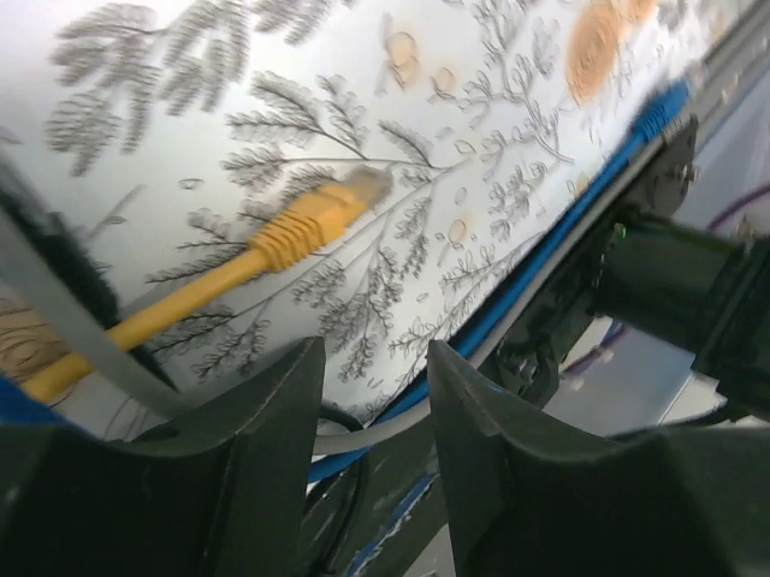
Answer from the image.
Figure out whether the yellow plug at (317, 219) lies left or right of the hand.
left
